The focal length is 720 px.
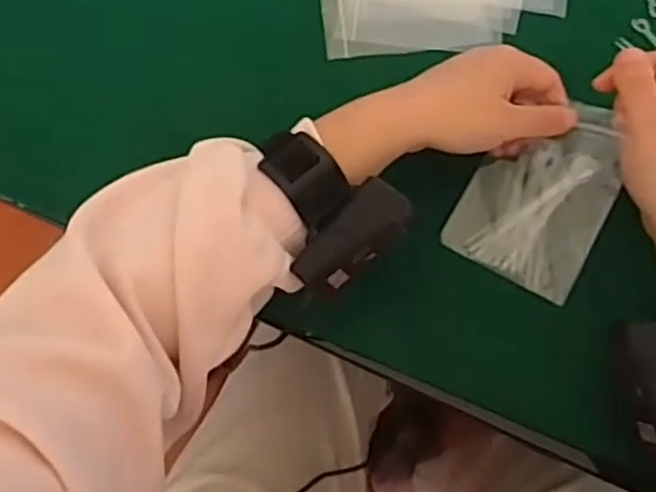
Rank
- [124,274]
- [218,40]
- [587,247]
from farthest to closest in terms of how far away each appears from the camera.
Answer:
[218,40] > [587,247] > [124,274]

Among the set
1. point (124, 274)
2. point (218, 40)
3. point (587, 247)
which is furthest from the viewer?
point (218, 40)

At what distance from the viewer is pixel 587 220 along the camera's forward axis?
0.451 metres

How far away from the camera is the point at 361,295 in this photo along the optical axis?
21.66 inches

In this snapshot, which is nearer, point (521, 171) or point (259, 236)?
point (259, 236)

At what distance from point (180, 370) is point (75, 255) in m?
0.087

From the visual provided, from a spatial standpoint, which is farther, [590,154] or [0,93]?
[0,93]

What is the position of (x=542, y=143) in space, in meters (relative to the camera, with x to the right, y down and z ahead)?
(0.133, -0.067, 0.472)

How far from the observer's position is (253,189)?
40.0 centimetres

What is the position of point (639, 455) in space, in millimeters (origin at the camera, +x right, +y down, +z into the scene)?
(158, 105, 411)

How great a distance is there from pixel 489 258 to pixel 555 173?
0.067 m

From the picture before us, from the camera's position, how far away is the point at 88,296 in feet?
1.184

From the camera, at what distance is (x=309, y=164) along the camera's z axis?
40.3cm

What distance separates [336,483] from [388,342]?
0.168 metres

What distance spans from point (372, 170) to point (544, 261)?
120mm

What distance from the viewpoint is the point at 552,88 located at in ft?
1.528

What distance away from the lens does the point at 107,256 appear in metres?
0.386

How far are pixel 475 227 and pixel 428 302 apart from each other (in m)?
0.082

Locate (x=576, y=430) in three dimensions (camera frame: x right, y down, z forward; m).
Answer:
(0.145, 0.107, 0.469)

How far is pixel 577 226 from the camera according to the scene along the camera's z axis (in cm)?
45.4

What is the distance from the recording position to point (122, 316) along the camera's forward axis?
35.9cm

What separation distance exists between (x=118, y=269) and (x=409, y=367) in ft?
0.778

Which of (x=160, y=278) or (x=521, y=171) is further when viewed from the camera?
(x=521, y=171)
